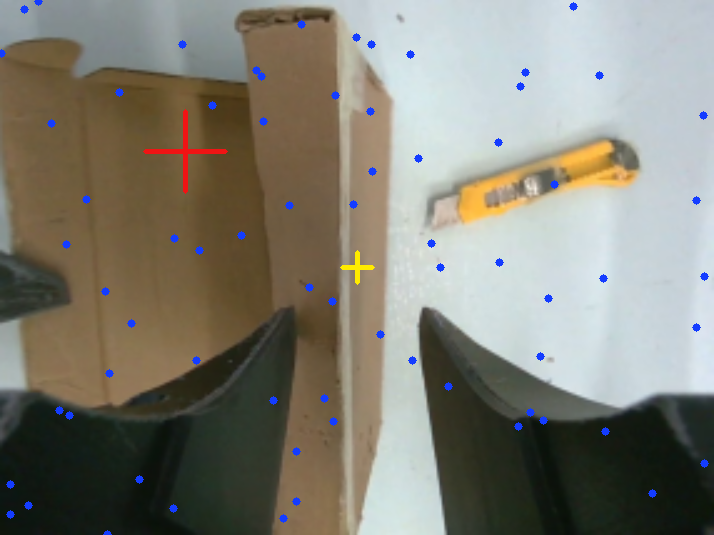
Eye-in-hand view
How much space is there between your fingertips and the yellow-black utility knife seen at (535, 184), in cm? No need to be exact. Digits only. 18
